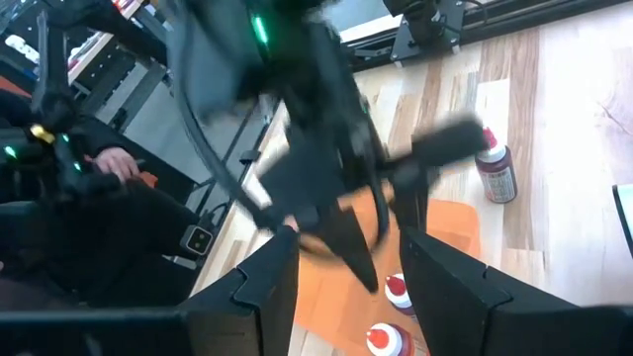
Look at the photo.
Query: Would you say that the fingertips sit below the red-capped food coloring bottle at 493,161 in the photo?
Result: Yes.
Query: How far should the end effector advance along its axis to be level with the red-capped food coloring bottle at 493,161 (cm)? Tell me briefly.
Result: Around 21.6 centimetres to go.
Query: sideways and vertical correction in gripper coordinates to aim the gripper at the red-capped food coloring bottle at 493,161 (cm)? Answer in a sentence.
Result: Go 16.8 centimetres to the right and 4.1 centimetres down.
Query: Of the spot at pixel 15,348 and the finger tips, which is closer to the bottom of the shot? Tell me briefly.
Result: The spot at pixel 15,348 is nearer the bottom of the shot than the finger tips.
